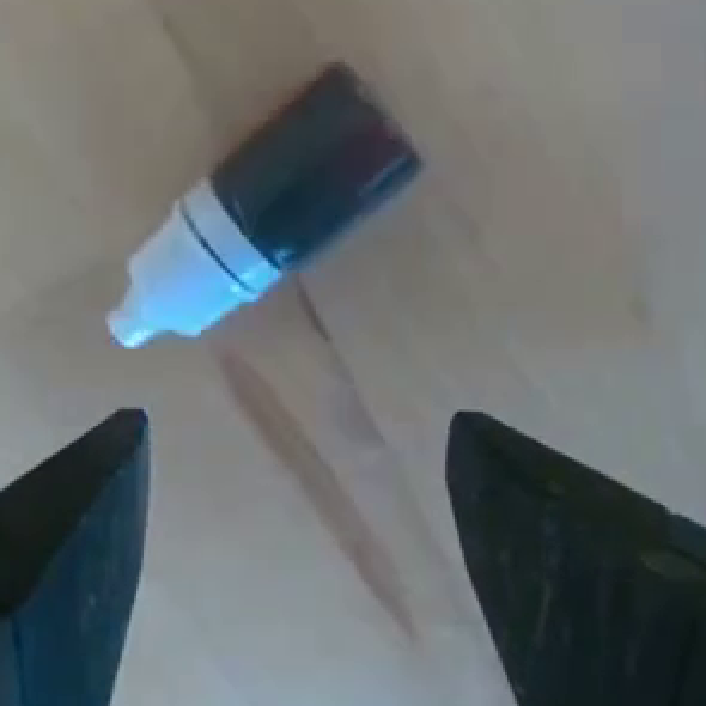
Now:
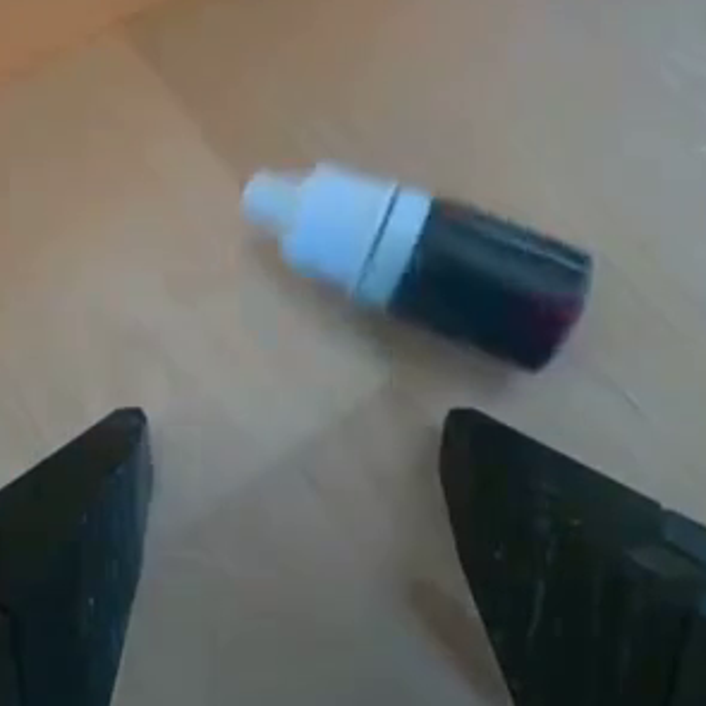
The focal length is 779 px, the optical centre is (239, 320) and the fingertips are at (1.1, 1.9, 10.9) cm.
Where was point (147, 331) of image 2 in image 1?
[7, 123]
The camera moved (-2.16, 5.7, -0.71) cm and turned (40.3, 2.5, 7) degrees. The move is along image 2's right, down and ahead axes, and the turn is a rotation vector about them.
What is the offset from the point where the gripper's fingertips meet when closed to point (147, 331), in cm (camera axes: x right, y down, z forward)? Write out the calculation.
Match in image 1: (7, 123)
Lens distortion: small
With the camera's turn undone = (7, 123) rotated by (-40.3, -2.5, -7) degrees = (-43, 740)
Disparity in y = 740 - 331 = 409 px
Pixels from centre = 740 - 320 = 420 px
Depth = (focal length · move down - pixels from centre · move ahead) / disparity = (779 · 5.7 - 420 · (-0.71)) / 409 = (4440.3 - (-298.2)) / 409 = 4738.5 / 409 = 11.6 cm
Right of the camera = (x - centre x) · depth / focal length = (147 - 239) · 11.6 / 779 = -1.4 cm
Down from the camera = (y - centre y) · depth / focal length = (331 - 320) · 11.6 / 779 = 0.2 cm
Offset = (right, down, depth) - fingertips = (-1.4, 0.2, 11.6) - (1.1, 1.9, 10.9) = (-2.5, -1.7, 0.7) cm
If I closed now, would that point be between the fingertips? maybe
